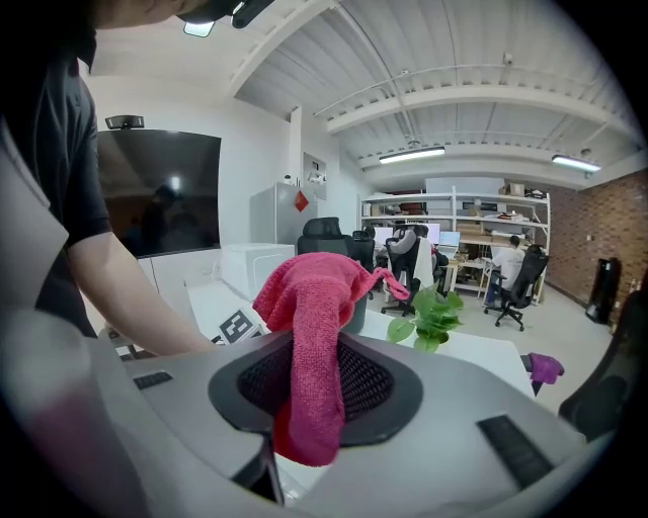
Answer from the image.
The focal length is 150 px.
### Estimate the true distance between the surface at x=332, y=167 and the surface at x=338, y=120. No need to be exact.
Looks like 71 centimeters.

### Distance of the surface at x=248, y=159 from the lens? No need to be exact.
About 141 centimeters from the camera.

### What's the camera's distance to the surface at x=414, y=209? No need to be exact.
Depth: 408 centimeters.

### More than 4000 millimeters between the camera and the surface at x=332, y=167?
Nope

